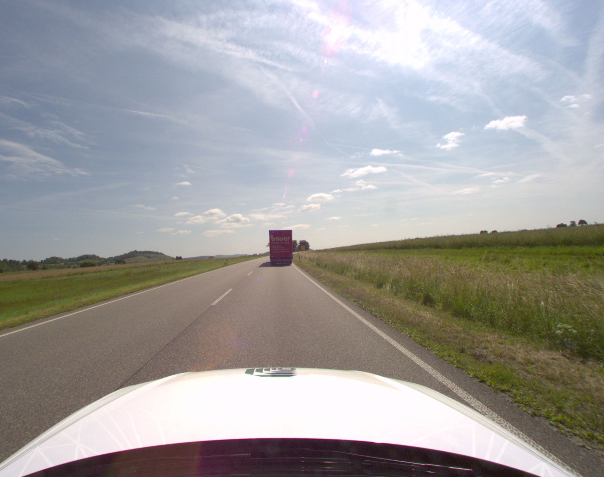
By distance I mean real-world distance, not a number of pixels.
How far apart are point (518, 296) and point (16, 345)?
366 inches

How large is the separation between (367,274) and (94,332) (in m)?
13.3

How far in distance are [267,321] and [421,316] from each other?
3.41 m

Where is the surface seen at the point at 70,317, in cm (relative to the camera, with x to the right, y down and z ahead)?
(-606, 205, 740)

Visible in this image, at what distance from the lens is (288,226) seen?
111 ft

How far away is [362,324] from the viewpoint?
21.7 ft

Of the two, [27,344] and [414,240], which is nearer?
[27,344]

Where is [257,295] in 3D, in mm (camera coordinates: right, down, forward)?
(-1655, 2024, 10998)

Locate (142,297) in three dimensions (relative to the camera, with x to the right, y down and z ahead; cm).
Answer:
(-595, 218, 1087)

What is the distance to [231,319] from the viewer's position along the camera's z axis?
22.9 ft

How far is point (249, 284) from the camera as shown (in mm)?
14849

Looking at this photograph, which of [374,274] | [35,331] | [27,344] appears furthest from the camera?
[374,274]

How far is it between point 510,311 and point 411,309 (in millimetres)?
2050

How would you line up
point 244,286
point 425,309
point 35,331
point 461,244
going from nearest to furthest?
1. point 35,331
2. point 425,309
3. point 244,286
4. point 461,244

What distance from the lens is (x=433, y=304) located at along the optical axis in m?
8.88

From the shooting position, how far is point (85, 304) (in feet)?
32.0

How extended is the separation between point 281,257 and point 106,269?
2149 inches

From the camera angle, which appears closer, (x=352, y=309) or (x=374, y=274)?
(x=352, y=309)

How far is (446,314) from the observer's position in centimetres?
751

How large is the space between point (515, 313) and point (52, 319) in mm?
10505

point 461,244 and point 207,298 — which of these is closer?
point 207,298

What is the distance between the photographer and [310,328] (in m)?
6.13

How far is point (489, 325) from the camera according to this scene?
20.7ft
